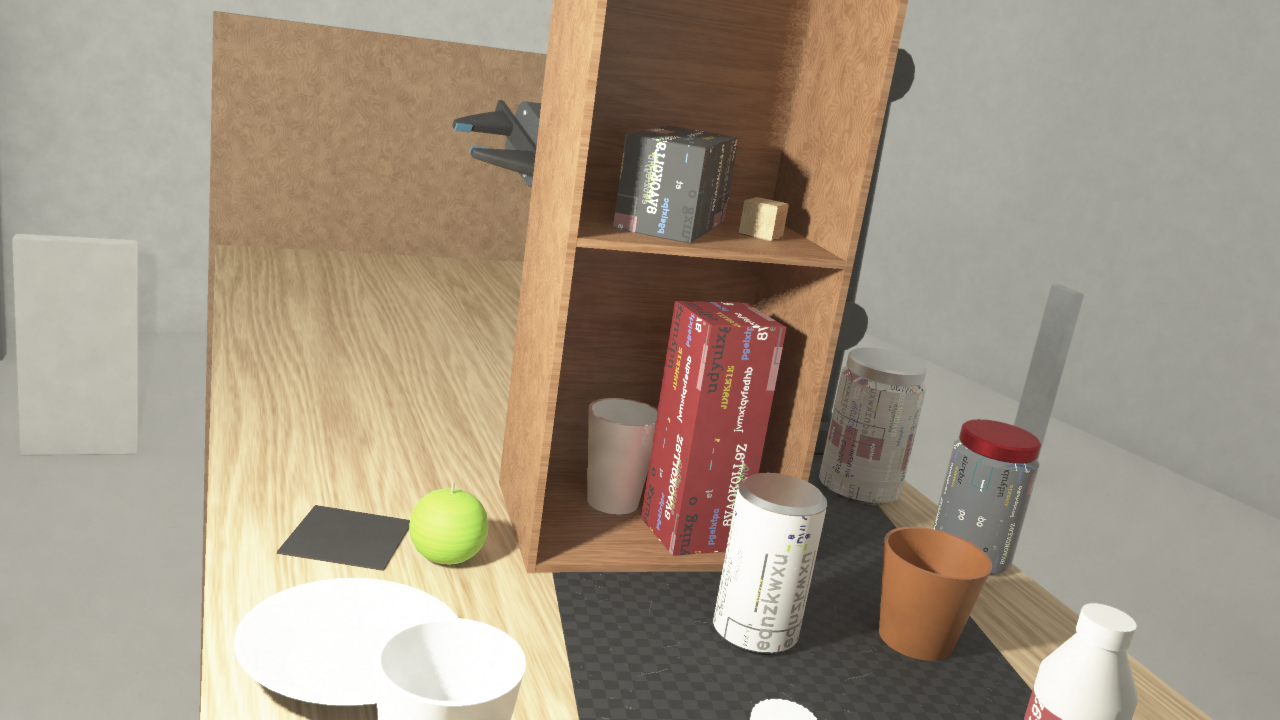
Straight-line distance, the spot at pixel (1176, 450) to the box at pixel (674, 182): 391 cm.
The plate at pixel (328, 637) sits 74 cm from the camera.
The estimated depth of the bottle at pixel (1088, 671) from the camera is 62 cm.
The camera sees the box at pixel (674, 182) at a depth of 81 cm.
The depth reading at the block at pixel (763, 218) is 87 cm.
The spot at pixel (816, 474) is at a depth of 114 cm.
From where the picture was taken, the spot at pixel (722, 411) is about 88 cm away.
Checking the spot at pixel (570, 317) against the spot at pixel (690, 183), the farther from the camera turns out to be the spot at pixel (570, 317).
